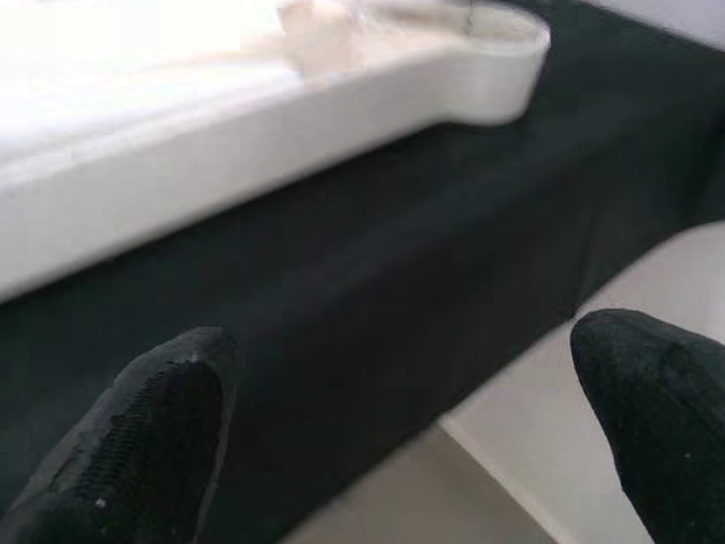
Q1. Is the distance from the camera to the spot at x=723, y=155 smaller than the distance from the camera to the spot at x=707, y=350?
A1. no

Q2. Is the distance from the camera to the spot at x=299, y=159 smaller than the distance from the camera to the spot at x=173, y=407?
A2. no

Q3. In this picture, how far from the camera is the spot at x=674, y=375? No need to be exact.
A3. Roughly 7 centimetres.

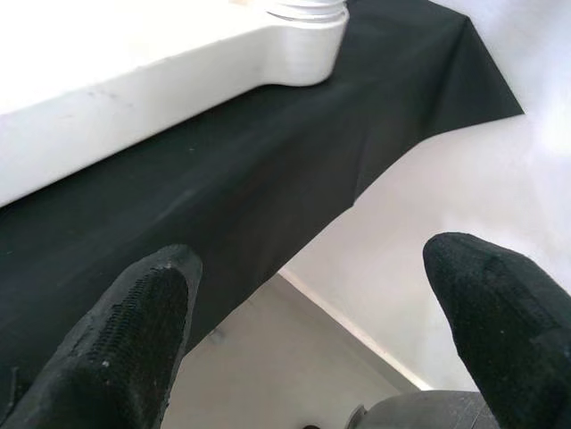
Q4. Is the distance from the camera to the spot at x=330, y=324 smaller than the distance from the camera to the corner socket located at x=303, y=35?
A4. no

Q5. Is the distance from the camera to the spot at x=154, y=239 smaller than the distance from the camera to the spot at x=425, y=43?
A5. yes

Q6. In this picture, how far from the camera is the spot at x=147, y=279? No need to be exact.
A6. Roughly 8 centimetres.

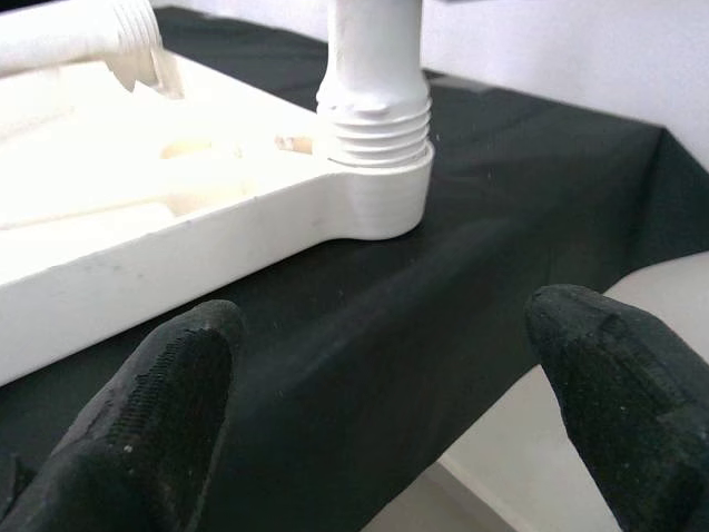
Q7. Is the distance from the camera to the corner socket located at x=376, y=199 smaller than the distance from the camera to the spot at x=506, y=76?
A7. yes

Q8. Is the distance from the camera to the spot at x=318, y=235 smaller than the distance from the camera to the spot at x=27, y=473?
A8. no

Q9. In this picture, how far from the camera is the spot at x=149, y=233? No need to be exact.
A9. Roughly 15 centimetres.

